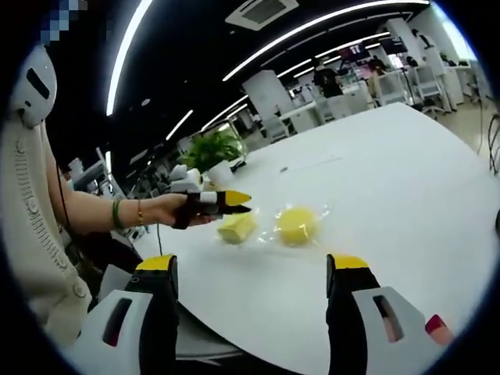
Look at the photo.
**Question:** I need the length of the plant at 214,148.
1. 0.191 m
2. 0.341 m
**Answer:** 2.

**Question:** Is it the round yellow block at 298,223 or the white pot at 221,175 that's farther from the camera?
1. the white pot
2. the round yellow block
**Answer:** 1.

